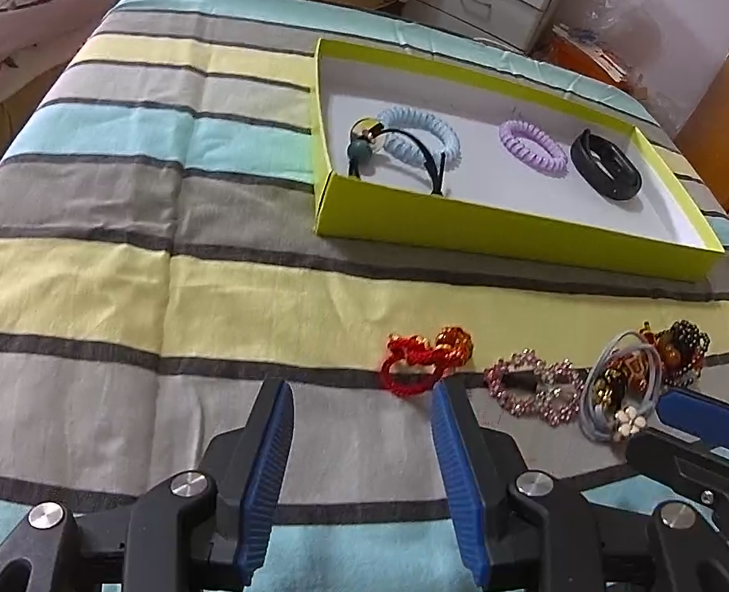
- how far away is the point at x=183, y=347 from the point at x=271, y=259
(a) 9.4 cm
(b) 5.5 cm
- b
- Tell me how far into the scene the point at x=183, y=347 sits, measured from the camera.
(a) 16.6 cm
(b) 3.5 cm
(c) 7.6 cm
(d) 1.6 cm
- a
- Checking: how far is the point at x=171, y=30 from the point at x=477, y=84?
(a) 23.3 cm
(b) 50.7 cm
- a
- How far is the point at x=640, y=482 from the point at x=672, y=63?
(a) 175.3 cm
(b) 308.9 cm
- a
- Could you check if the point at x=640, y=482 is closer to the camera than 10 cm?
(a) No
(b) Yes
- a
